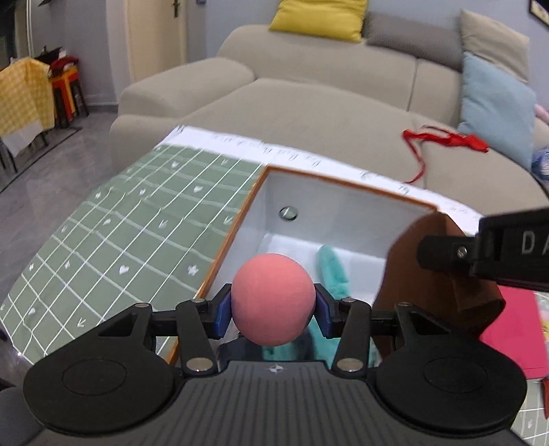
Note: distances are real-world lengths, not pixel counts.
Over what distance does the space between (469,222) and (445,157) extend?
0.902ft

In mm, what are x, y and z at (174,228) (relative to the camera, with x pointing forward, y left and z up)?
(360, 148, 0)

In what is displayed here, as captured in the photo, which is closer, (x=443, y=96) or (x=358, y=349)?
(x=358, y=349)

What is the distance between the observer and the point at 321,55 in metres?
0.935

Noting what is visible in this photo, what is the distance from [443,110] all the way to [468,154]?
0.378 m

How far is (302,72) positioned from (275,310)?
1153 millimetres

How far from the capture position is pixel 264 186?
0.924 ft

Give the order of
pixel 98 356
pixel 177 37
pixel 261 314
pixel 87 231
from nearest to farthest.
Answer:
pixel 98 356 → pixel 261 314 → pixel 87 231 → pixel 177 37

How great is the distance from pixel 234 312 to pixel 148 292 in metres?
0.220

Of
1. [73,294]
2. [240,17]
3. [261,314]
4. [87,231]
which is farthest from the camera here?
[240,17]

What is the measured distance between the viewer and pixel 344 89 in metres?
0.969

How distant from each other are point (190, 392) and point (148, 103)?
2.875ft

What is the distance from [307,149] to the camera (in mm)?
558

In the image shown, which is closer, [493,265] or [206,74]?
[493,265]

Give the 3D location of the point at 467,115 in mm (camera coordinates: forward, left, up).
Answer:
(732, -765, 453)

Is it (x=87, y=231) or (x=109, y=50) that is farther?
(x=109, y=50)

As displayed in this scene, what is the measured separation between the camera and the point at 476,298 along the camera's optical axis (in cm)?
8.5

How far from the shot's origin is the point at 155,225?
36.1 centimetres

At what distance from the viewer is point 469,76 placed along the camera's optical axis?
0.693m

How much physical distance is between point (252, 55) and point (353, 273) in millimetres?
1154

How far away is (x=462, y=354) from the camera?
0.170ft

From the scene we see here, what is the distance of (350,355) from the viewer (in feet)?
0.204

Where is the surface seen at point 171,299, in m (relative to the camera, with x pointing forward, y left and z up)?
(0.281, 0.123, -0.085)
